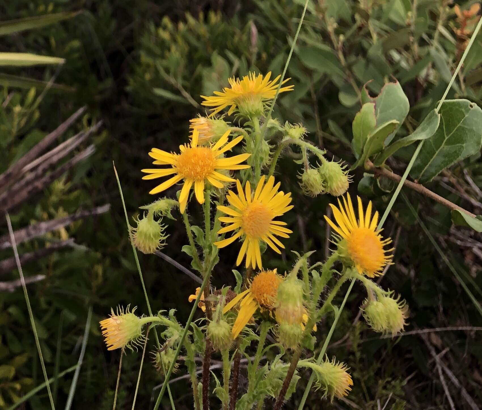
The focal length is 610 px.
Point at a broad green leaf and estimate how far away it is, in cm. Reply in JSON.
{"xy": [412, 137], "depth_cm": 18.1}
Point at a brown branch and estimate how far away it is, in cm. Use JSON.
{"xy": [415, 187], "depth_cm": 20.2}
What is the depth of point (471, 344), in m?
0.290
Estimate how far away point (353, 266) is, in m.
0.168
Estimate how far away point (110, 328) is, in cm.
17.9
